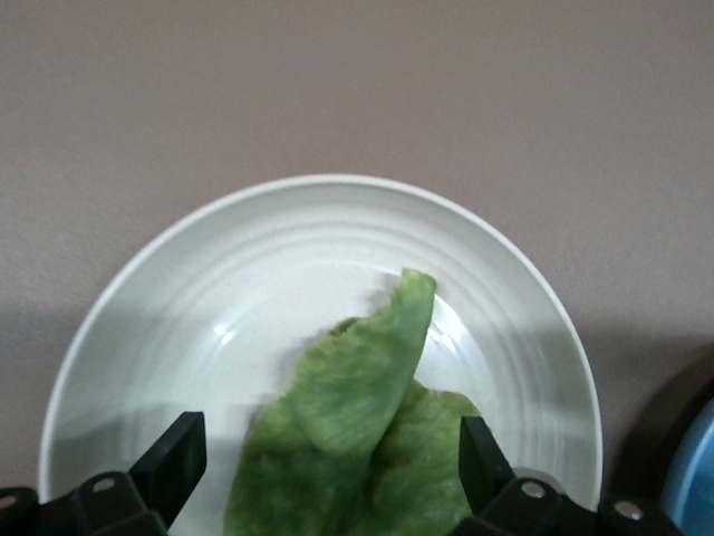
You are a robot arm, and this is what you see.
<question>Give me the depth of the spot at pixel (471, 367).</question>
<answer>Around 18.0 centimetres.</answer>
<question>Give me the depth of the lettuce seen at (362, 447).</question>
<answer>Around 15.7 centimetres.</answer>
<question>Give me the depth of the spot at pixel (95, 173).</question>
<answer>Around 17.6 centimetres.</answer>
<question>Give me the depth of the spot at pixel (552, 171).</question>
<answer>Around 20.2 centimetres.</answer>
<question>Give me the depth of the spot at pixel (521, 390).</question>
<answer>Around 17.8 centimetres.</answer>
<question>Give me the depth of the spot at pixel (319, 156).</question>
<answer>Around 18.9 centimetres.</answer>
